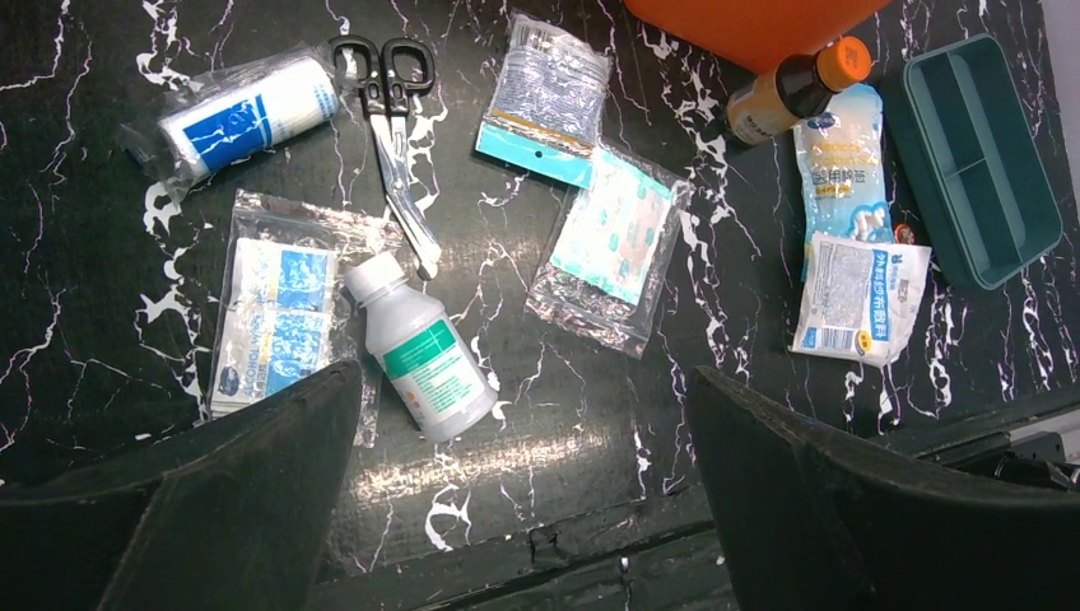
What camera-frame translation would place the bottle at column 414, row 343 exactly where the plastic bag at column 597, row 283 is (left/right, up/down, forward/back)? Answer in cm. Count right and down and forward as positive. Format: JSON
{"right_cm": 10.2, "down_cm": -3.4, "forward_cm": 8.8}
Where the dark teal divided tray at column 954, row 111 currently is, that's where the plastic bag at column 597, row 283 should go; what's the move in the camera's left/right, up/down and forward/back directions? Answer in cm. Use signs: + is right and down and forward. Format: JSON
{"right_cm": 35.4, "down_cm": -16.9, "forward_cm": 14.7}
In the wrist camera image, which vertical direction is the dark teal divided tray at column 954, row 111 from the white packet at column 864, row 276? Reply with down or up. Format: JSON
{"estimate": "up"}
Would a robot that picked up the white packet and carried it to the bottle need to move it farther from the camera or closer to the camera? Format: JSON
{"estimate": "closer"}
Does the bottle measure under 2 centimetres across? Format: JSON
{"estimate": false}
